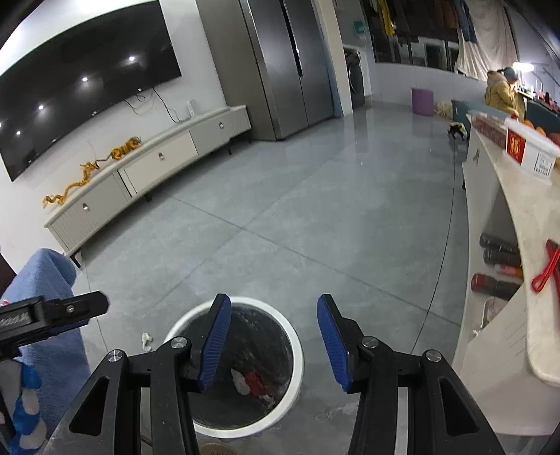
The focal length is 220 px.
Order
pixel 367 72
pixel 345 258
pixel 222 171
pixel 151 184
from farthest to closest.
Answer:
pixel 367 72 → pixel 222 171 → pixel 151 184 → pixel 345 258

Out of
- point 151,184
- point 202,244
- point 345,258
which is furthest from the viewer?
point 151,184

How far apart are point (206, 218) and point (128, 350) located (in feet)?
2.46

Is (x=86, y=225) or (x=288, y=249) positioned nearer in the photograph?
(x=288, y=249)

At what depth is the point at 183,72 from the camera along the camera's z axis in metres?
1.48

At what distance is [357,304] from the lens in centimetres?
61.2

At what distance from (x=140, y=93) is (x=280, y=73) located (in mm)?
1140

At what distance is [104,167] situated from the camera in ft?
3.95

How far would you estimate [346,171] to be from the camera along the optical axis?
1245 millimetres

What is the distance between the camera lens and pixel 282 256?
2.694 ft

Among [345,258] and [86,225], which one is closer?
[345,258]

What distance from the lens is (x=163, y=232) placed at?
3.669ft

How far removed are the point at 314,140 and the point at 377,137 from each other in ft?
1.78

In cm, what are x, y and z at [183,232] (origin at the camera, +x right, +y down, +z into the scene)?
(-49.3, 1.9, 107.1)

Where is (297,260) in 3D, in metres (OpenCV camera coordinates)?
(0.061, 0.117, 0.794)

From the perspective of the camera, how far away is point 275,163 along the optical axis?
4.936 ft

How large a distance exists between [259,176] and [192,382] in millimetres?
1373

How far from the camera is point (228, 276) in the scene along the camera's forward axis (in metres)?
0.79

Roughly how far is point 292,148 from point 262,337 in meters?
1.53

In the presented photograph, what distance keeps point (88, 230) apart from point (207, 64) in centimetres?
172.9

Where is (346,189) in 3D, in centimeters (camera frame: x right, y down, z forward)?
(33.8, -19.3, 109.2)

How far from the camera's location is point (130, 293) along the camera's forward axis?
2.635 ft
